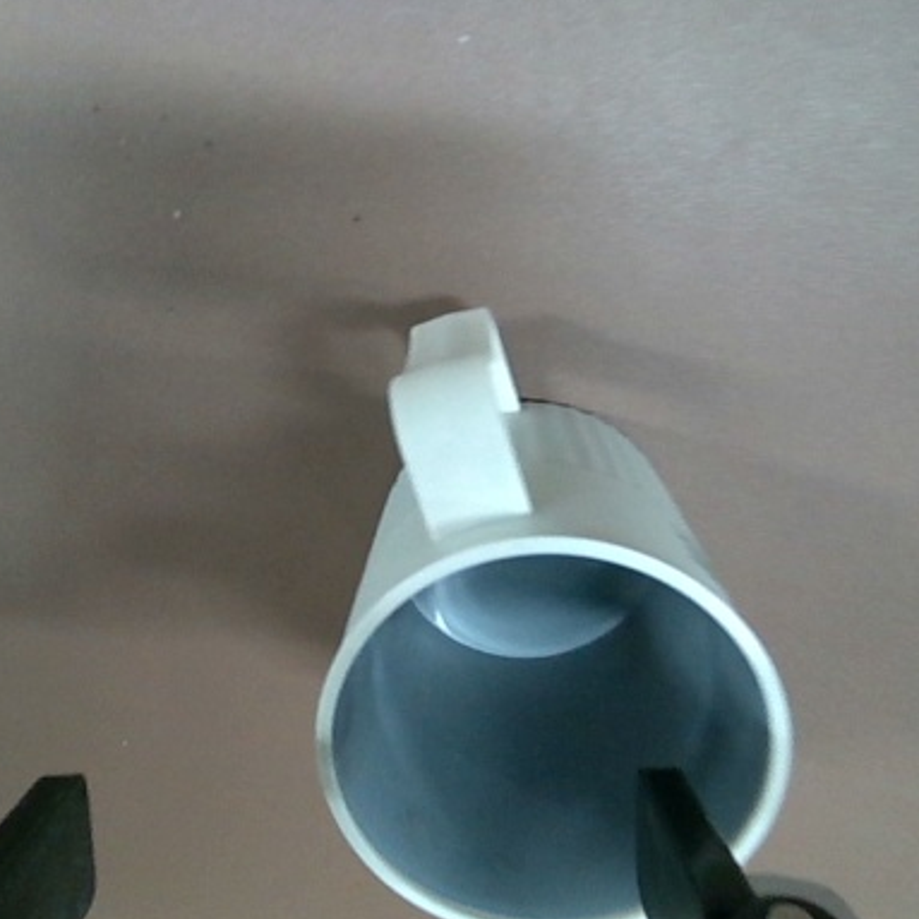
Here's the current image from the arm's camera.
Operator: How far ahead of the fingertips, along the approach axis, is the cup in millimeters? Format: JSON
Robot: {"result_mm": 90}
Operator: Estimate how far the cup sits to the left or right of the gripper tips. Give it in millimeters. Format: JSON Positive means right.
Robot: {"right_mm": 44}
